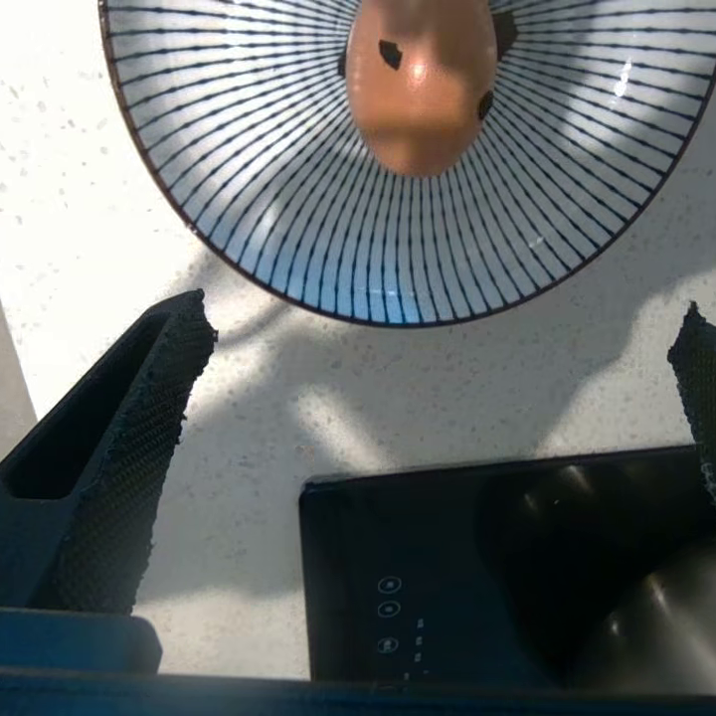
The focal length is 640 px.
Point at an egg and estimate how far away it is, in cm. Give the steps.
Location: (423, 80)
Edge pixels: (347, 89), (491, 89)
Size in pixels = 491 − 347 = 144 px
Actual size ≈ 4.1 cm
Distance from the camera = focal length × actual size ÷ size in pixels = 640 × 4.1 ÷ 144 = 18.2 cm
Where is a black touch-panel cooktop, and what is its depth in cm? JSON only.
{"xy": [537, 567], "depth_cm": 34.0}
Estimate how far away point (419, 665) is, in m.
0.365
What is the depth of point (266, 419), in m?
0.279
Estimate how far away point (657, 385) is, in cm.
30.5
